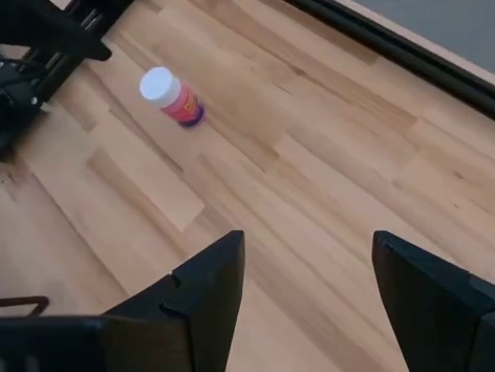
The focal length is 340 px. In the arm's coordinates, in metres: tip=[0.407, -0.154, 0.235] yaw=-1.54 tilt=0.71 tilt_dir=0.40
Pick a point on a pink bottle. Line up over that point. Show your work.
Pink bottle: pixel (170, 95)
Going straight down, the gripper lands at: (364, 274)
Error right in the image ~ -0.179 m
Error up in the image ~ 0.176 m
Image right, in the arm's axes = (cos(yaw), sin(yaw)) = (cos(-1.54), sin(-1.54)) = (0.031, -1.000)
Image up, in the arm's axes = (-sin(yaw), cos(yaw)) = (1.000, 0.031)
Move = error right * image right + error up * image up = -0.179 * (0.031, -1.000) + 0.176 * (1.000, 0.031) = (0.170, 0.184) m
Goal = tip + move = (0.407, -0.154) + (0.170, 0.184) = (0.577, 0.030) m
Length of the move = sqrt(0.170**2 + 0.184**2) = 0.251 m
Lined up before moving (within 0.02 m)? 0.251 >= 0.02, so no
